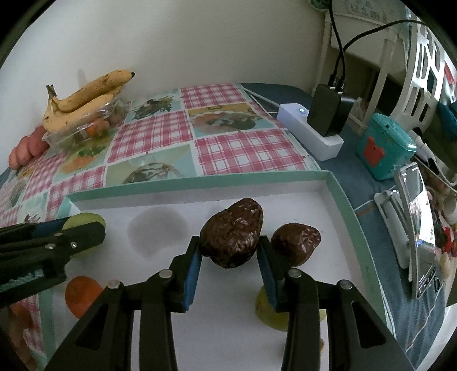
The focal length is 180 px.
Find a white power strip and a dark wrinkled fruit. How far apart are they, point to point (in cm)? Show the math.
White power strip: at (292, 115), depth: about 23.6 cm
Dark wrinkled fruit: at (229, 236), depth: about 10.4 cm
Offset across the image: about 17.9 cm
Depth offset = 23.6 - 10.4 = 13.2 cm
Distance = sqrt(offset across the image^2 + depth offset^2) = sqrt(17.9^2 + 13.2^2) = 22.2 cm
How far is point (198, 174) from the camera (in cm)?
18.8
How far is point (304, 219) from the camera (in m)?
0.158
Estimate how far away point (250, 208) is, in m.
0.123
